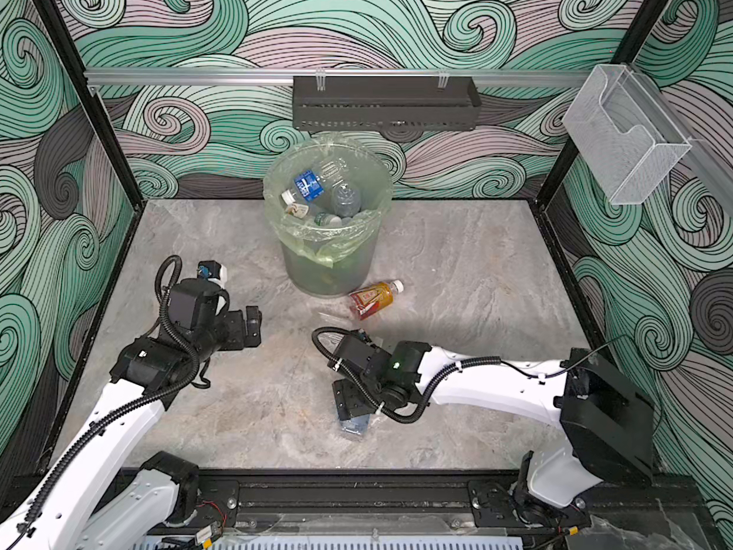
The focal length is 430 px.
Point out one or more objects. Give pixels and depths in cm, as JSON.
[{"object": "green plastic bin liner", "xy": [370, 167], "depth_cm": 94.4}]
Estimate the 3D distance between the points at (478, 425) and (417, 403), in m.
0.339
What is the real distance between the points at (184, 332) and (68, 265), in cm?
54.8
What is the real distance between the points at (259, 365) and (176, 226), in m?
0.480
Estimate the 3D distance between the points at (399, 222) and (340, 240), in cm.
40.0
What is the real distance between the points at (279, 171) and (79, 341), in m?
0.608
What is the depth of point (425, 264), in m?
1.095
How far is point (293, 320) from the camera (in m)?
0.994
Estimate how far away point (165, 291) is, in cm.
57.2
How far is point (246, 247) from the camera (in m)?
1.132
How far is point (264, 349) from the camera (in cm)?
94.5
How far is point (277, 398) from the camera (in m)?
0.875
